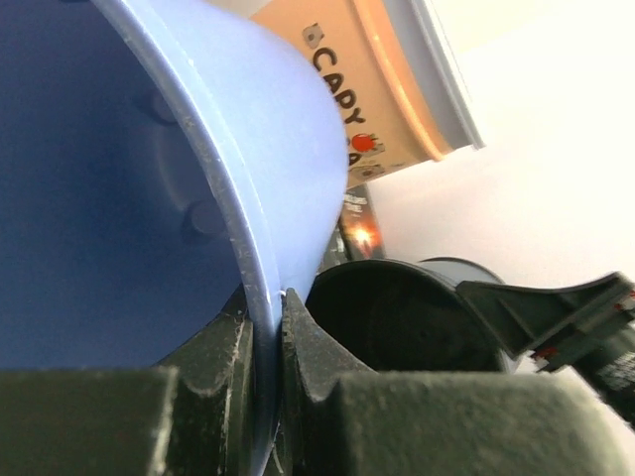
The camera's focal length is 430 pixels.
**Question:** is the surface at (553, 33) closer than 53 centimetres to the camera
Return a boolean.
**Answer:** False

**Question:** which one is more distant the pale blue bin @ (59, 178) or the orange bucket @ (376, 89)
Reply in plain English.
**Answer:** Between the pale blue bin @ (59, 178) and the orange bucket @ (376, 89), the object deeper in the scene is the orange bucket.

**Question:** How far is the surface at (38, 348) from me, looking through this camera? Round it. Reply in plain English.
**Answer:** The photo places the surface at (38, 348) at a depth of 17 centimetres.

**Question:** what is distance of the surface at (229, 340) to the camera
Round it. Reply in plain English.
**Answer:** Measured from the camera, the surface at (229, 340) is 9 centimetres away.

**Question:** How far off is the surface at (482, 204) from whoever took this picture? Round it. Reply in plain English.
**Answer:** The distance from the camera to the surface at (482, 204) is 83 centimetres.

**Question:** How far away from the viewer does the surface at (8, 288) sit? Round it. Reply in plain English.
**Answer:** The surface at (8, 288) is at a depth of 18 centimetres.

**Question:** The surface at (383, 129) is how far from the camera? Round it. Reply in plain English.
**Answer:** The depth of the surface at (383, 129) is 39 centimetres.

